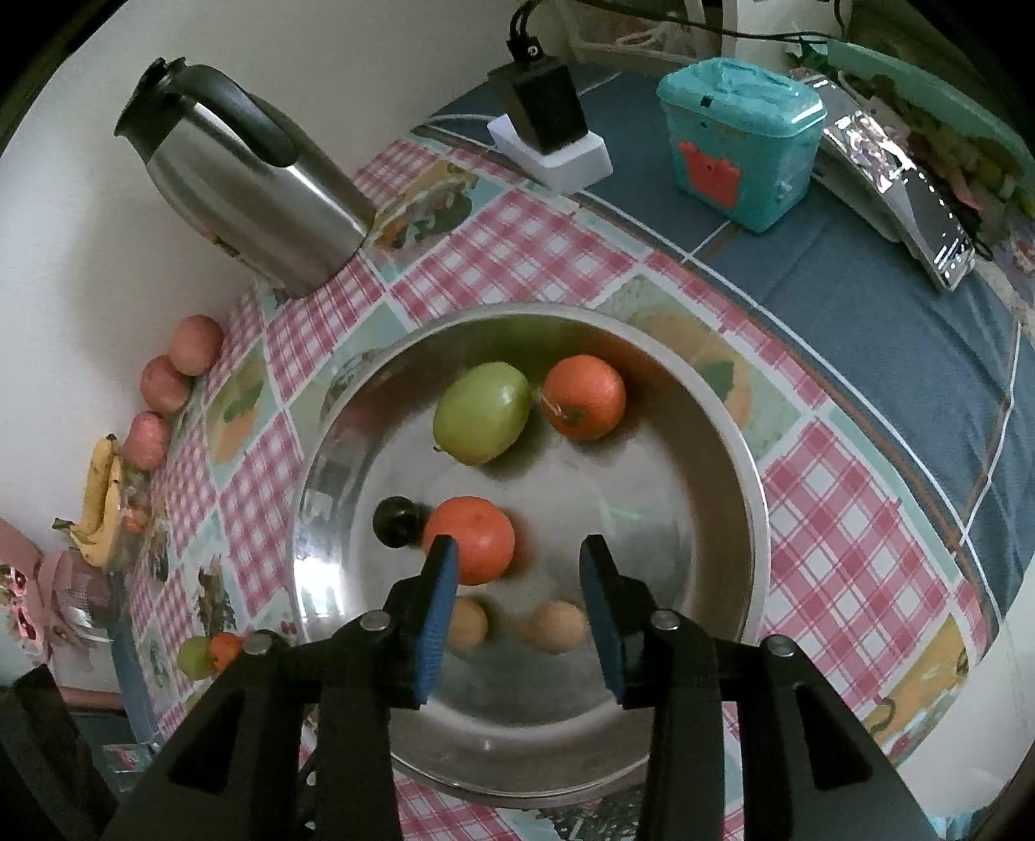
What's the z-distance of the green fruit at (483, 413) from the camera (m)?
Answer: 0.174 m
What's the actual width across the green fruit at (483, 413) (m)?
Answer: 0.039 m
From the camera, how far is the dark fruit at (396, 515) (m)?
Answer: 0.194 m
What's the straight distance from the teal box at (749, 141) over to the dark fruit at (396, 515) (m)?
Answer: 0.261 m
